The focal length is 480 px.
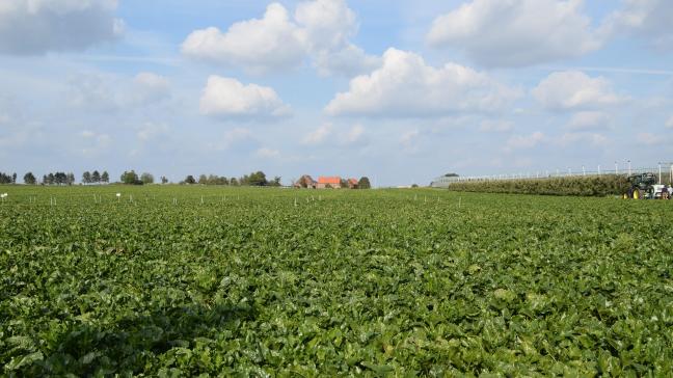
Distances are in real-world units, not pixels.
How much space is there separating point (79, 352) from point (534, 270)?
8.66 m

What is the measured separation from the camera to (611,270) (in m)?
9.98

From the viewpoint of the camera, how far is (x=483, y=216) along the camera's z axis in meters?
24.8

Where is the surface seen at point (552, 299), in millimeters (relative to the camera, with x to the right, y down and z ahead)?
(3509, 1801, 7887)

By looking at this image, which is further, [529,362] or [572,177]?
[572,177]

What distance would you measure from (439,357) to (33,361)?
4.88m

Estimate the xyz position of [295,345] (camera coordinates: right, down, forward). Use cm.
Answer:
(-54, 207, 641)

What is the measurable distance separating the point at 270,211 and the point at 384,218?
9678mm

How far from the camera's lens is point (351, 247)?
13523 millimetres

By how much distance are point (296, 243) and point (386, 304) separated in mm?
6795

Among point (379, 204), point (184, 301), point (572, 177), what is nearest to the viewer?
point (184, 301)

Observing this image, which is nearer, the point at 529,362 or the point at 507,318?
the point at 529,362

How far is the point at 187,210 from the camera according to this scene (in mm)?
32375

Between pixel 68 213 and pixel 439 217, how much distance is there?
2137cm

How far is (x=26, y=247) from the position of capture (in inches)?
545

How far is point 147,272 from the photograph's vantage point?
1039cm

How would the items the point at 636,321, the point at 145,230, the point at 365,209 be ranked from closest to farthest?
the point at 636,321
the point at 145,230
the point at 365,209

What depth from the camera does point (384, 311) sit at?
7695 mm

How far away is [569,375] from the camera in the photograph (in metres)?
5.51

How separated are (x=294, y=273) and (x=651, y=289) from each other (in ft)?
21.9

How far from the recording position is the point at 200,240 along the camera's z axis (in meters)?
15.6

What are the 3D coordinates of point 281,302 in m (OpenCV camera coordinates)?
(-0.92, 1.91, 8.13)
